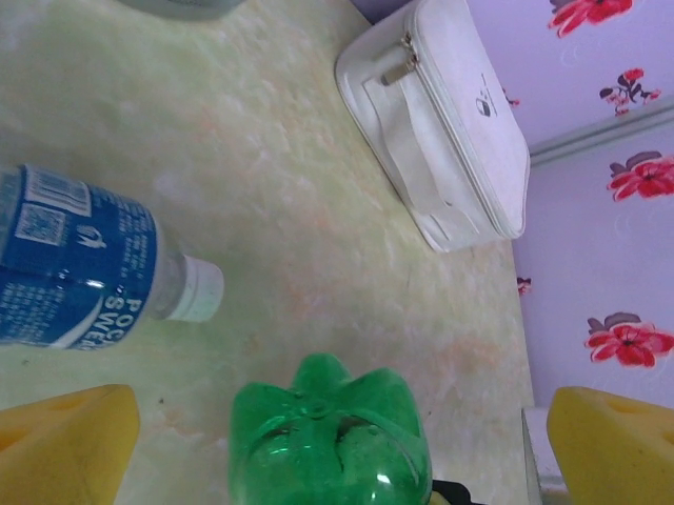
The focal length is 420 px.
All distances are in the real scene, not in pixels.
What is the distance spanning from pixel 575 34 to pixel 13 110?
636 mm

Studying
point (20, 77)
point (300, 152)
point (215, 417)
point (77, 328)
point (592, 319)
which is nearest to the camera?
point (77, 328)

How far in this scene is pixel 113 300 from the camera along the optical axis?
0.145 meters

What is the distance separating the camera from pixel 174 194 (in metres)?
0.239

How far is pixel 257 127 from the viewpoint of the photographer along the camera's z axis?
30.4cm

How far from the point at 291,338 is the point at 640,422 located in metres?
0.232

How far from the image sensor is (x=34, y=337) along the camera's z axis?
0.139 meters

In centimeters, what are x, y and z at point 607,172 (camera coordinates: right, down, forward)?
(47.7, -14.2, 72.5)

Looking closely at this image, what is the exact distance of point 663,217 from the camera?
655mm

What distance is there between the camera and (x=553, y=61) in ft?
1.951

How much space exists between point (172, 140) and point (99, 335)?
13.7 centimetres

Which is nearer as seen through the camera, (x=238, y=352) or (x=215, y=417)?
(x=215, y=417)

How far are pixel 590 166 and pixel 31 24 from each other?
0.818 m

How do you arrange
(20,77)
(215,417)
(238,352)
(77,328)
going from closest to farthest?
(77,328) < (20,77) < (215,417) < (238,352)

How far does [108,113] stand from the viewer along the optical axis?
219mm

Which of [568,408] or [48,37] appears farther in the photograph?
[48,37]

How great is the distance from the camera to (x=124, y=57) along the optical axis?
23.4cm

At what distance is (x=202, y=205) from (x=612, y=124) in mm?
750

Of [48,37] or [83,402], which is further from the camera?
[48,37]

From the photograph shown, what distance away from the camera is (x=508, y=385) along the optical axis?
1.884 feet

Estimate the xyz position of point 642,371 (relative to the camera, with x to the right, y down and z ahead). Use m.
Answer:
(0.464, 0.182, 0.622)

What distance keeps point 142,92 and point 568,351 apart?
2.383 feet

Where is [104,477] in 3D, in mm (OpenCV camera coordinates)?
(-47, 46, 84)
